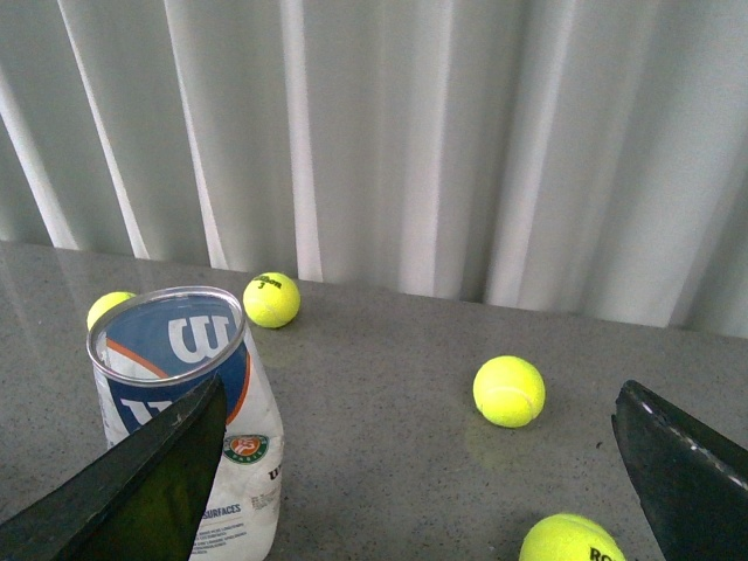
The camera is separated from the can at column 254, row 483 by 0.258 meters.
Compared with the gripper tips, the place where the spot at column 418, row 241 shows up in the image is higher.
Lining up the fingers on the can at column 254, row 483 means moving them 0.075 meters left and 0.155 meters down.
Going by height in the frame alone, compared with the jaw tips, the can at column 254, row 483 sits lower.
